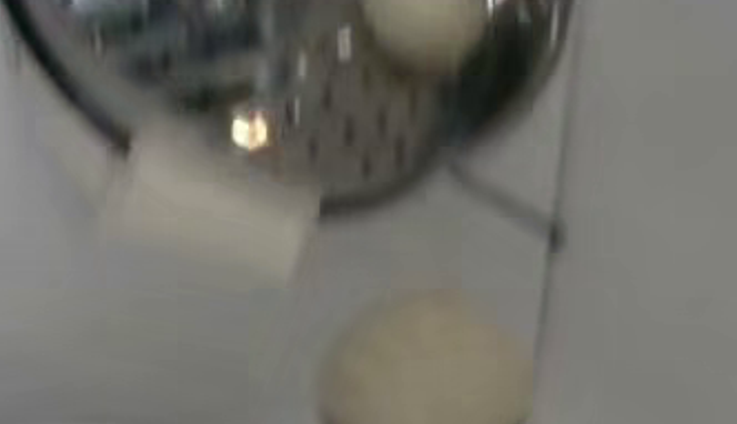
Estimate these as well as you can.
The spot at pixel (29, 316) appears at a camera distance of 45.7 cm.
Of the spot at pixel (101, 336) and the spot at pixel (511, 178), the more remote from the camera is the spot at pixel (511, 178).
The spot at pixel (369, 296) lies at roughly 55.7 cm from the camera.
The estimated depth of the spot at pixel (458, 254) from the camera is 59.8 cm.
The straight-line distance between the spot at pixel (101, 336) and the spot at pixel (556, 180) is 40.3 cm.
